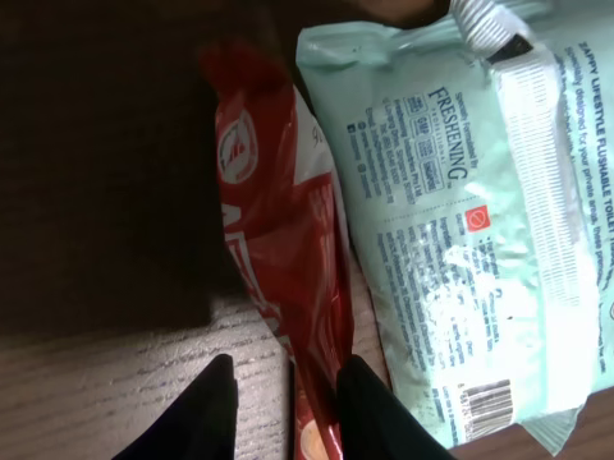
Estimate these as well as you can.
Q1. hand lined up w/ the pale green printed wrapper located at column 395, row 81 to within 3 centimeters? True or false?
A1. False.

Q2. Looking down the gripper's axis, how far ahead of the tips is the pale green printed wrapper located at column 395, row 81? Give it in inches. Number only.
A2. 0.9

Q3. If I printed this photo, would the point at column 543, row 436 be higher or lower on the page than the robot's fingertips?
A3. Lower.

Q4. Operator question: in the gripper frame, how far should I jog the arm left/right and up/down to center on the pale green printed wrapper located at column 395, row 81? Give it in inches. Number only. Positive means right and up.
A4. [1.0, 2.4]

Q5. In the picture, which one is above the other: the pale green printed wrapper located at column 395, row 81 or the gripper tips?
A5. The pale green printed wrapper located at column 395, row 81.

